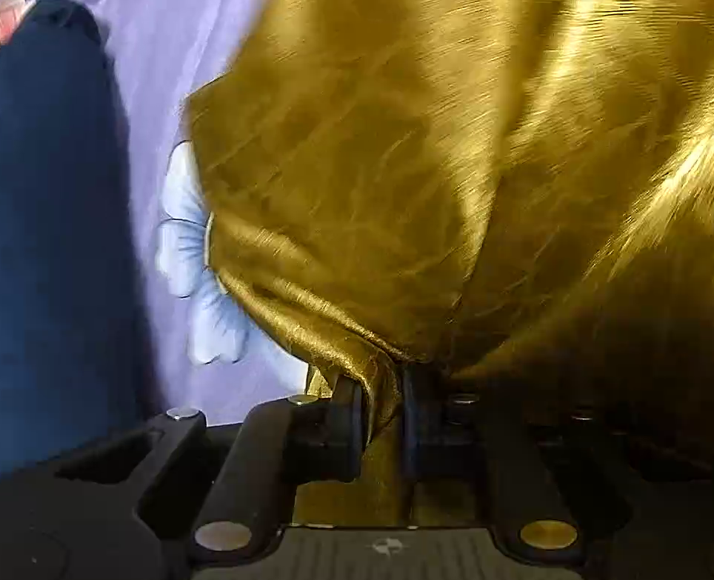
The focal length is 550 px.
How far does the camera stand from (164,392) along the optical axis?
0.900 ft

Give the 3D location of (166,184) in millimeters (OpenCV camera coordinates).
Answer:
(-103, -55, 283)

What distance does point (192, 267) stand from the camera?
271 millimetres

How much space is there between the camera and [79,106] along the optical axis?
0.863 ft

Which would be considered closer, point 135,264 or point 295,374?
point 295,374

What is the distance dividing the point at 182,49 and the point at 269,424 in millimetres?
267

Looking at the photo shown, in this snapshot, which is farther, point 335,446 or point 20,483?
point 335,446

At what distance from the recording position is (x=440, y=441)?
9.0 centimetres

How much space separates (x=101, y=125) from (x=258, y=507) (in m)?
0.27

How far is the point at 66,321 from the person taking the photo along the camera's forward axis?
22.5 centimetres

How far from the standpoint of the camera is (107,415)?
8.78 inches

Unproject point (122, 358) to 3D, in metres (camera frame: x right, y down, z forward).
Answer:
(-0.110, 0.034, 0.243)

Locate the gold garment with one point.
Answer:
(626,56)

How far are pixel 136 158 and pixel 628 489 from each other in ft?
1.00

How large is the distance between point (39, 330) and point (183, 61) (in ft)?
0.55

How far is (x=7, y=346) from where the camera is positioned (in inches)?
8.29

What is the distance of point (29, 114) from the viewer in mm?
247

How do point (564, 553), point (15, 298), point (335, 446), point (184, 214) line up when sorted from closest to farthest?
point (564, 553), point (335, 446), point (15, 298), point (184, 214)
